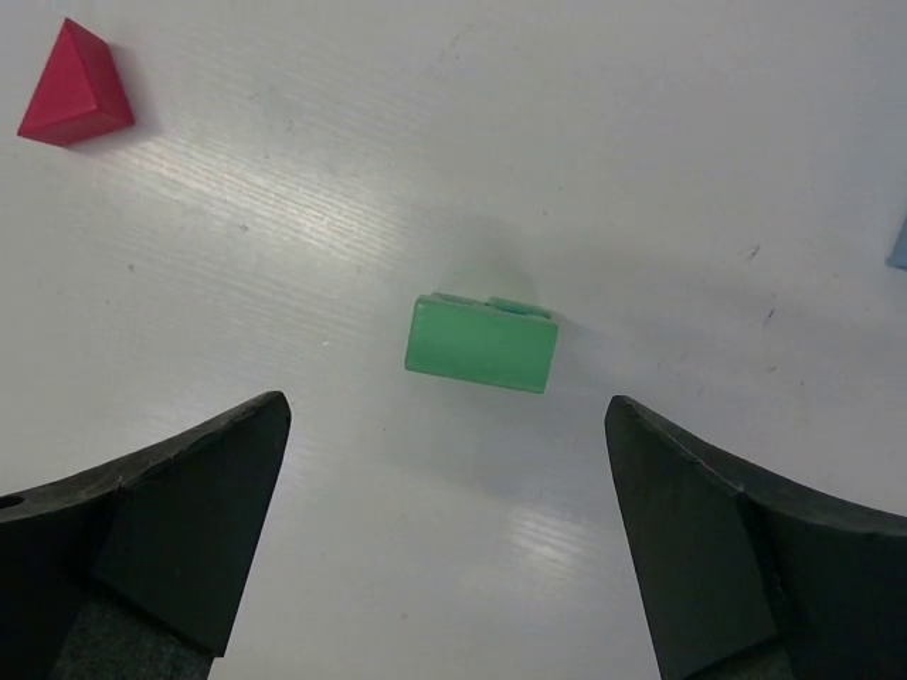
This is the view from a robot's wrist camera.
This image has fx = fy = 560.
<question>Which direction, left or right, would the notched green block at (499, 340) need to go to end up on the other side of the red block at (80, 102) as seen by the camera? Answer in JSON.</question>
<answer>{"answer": "left"}</answer>
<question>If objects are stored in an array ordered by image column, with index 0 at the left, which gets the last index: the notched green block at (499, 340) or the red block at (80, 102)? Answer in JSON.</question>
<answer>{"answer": "the notched green block"}</answer>
